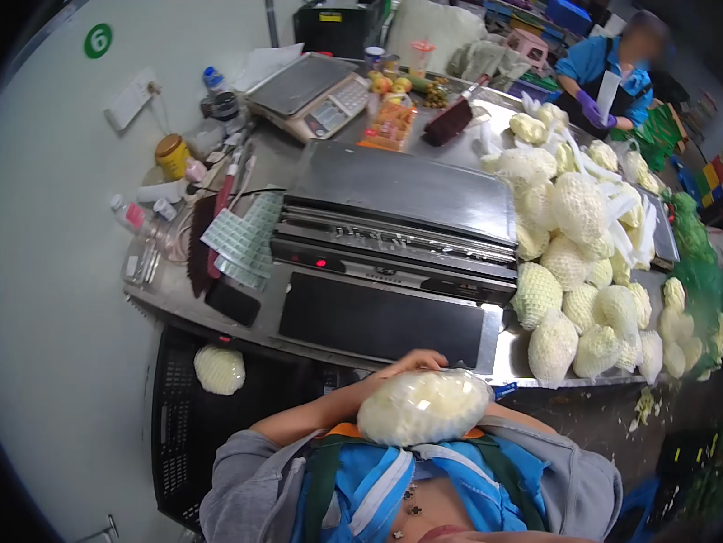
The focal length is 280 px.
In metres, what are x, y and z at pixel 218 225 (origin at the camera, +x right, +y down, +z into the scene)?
(-0.377, -0.116, 0.651)

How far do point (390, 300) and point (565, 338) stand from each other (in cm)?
44.5

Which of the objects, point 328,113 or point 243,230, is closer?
point 243,230

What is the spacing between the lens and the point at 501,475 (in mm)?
196

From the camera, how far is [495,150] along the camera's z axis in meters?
0.816

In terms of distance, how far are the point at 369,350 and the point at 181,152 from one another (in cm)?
80.3

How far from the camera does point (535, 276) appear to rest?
0.585 meters

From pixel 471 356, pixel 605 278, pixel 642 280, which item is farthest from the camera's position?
pixel 642 280

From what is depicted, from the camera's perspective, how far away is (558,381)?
20.96 inches

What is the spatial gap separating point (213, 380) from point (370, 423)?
23.80 inches

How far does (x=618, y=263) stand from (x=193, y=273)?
125.1 centimetres

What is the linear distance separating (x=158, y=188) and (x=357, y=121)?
2.280 ft

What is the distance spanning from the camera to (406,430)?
0.248 m

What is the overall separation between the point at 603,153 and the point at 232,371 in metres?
1.651

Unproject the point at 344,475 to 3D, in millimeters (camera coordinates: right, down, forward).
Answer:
(-22, 196, 215)

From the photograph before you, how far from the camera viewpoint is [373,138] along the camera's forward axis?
0.771m

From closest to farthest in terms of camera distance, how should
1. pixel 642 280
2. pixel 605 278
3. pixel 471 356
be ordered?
pixel 471 356, pixel 605 278, pixel 642 280

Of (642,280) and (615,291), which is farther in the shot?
(642,280)

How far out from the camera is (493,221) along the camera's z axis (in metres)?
0.546

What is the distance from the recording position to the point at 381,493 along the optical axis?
18.4cm

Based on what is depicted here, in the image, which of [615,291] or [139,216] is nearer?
[615,291]

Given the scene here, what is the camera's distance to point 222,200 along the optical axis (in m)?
0.677

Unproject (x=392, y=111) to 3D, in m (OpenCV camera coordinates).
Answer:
(0.093, -0.534, 0.818)
